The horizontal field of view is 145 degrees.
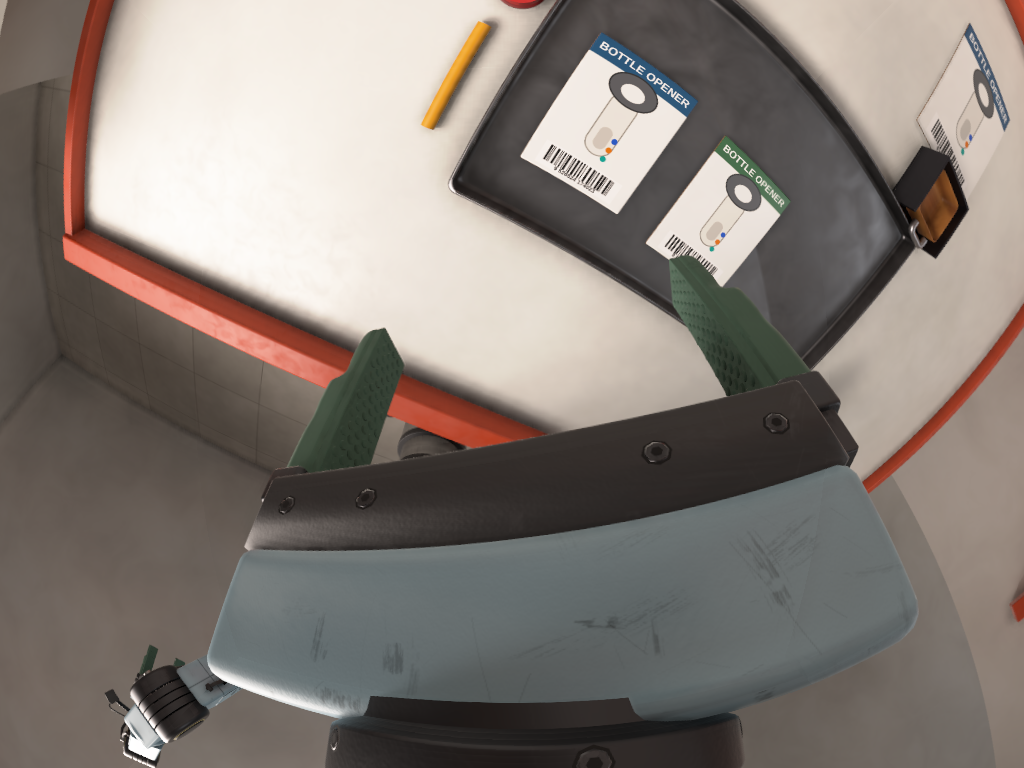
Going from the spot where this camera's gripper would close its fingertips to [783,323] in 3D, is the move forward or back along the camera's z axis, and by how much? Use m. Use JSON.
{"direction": "forward", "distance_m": 0.362}

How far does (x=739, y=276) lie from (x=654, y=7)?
0.355 metres

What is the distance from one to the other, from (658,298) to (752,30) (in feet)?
1.204

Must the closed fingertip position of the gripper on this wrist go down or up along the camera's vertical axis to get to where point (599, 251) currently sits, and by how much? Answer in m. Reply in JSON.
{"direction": "up", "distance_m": 0.133}

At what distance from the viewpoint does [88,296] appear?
4.091ft

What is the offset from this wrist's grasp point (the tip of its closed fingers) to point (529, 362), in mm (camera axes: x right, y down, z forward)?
(19, -4, 425)

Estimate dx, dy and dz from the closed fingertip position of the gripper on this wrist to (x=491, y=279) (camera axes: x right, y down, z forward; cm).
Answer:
(-3.1, -10.4, 34.3)

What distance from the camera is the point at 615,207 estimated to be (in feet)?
1.383

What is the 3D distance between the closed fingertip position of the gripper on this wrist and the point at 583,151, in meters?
0.330

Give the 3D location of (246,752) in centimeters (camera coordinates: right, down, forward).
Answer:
(-115.5, 160.3, 94.4)

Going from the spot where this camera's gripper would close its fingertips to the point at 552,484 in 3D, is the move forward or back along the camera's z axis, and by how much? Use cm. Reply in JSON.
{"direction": "back", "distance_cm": 9.0}

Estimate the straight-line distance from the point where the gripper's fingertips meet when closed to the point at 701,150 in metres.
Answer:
0.388

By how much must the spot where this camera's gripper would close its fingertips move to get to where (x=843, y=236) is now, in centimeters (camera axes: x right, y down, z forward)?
(46.8, -18.4, 26.3)

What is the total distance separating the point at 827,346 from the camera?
50.7cm

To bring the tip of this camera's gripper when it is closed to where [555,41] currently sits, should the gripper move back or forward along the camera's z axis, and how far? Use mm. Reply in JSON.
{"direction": "forward", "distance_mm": 156}

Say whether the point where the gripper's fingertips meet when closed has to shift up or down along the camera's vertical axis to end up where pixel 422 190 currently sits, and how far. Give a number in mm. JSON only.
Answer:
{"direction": "up", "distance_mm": 195}

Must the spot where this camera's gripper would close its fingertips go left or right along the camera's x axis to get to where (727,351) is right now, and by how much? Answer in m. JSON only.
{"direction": "right", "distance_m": 0.051}

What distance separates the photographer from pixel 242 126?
13.63 inches

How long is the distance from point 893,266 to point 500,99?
61.8 cm

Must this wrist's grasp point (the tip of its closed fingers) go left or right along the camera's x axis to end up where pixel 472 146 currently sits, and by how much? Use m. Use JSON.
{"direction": "left", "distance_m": 0.047}
